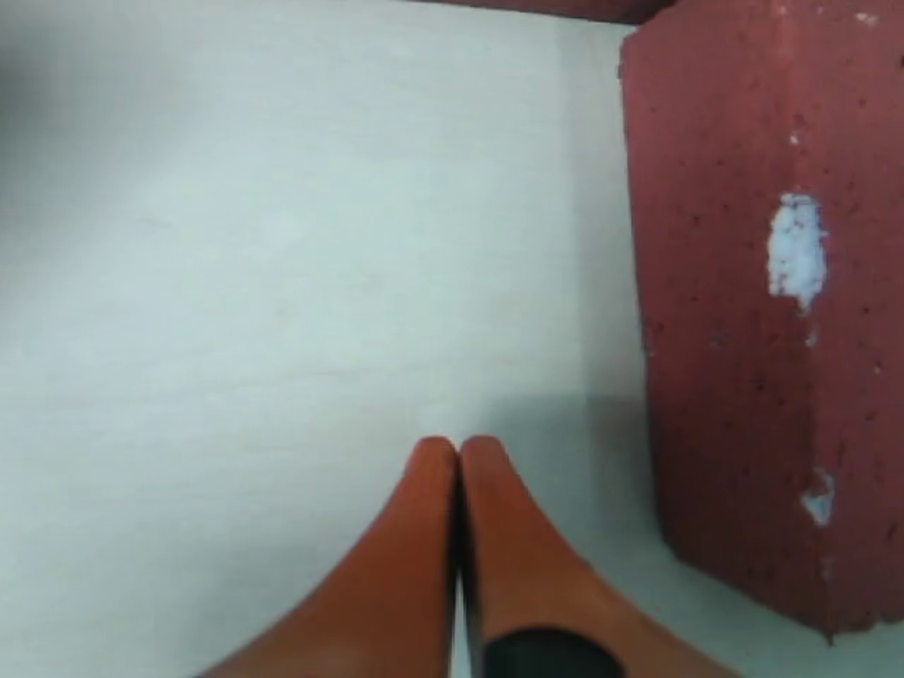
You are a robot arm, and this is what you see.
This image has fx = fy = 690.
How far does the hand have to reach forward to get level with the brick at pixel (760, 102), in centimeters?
2.0
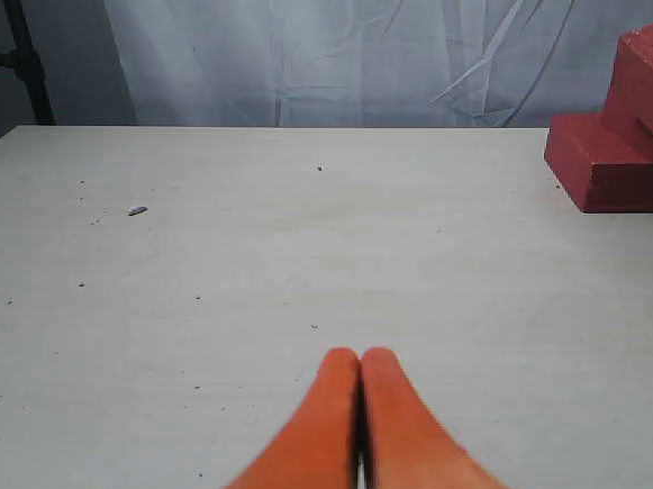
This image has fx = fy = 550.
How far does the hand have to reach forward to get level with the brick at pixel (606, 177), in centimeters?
37.4
